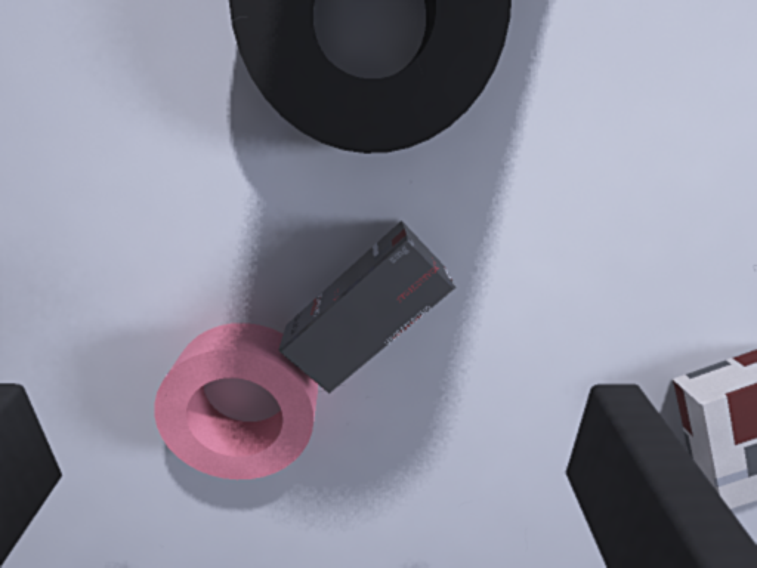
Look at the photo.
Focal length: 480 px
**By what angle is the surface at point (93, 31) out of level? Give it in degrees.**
0

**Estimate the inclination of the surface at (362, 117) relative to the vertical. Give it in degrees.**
90

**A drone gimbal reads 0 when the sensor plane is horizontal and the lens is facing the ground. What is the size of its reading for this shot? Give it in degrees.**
22

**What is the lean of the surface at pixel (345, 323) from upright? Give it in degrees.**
90

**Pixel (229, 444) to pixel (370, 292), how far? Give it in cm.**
8

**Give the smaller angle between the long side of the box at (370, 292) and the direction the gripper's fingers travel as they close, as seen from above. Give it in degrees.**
44

